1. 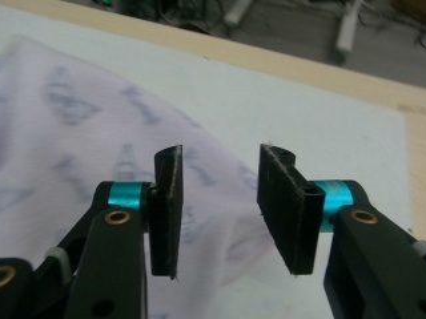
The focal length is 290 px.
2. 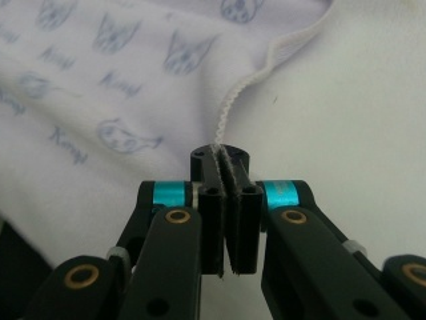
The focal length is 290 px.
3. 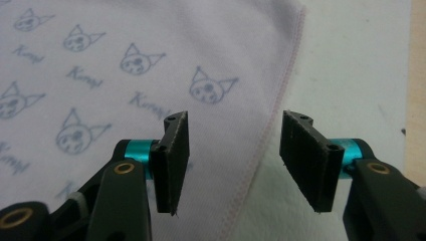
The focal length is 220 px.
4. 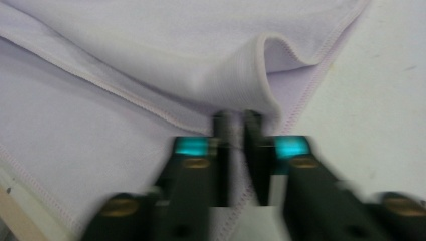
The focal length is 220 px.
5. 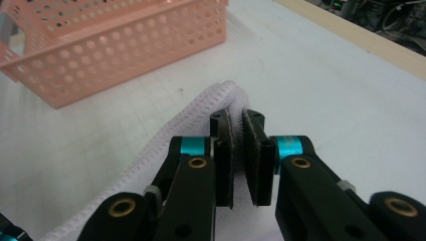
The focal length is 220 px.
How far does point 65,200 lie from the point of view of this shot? 21.2 cm
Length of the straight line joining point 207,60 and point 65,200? 23.8 cm
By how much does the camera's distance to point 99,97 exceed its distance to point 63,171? 6.2 cm
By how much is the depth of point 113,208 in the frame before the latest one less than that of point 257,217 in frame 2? 2.6 cm
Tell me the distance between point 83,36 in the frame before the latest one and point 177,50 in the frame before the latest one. 7.6 cm
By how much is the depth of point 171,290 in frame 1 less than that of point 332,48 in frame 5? 14.4 cm
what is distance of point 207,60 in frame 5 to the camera 31.7 cm
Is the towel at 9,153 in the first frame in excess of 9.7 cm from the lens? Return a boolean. true
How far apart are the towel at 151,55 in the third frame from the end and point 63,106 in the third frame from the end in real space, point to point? 6.4 cm
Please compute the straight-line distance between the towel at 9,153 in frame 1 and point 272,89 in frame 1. 23.1 cm
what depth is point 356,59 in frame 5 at 28.9 cm
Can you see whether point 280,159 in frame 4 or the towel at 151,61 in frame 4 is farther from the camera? the towel at 151,61 in frame 4
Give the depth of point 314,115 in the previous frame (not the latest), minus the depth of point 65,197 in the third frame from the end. 3.3 cm
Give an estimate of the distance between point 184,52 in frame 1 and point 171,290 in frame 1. 23.7 cm
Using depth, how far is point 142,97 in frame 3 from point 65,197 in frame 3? 6.6 cm
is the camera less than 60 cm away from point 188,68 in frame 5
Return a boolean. true
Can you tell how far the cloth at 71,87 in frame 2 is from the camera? 15.7 cm
